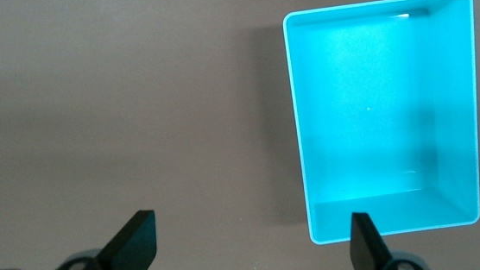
| finger alignment to the teal bin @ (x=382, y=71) | right by 7.0 inches and up by 2.4 inches |
| fingers to the teal bin forward along the tool axis | 14.3 inches |
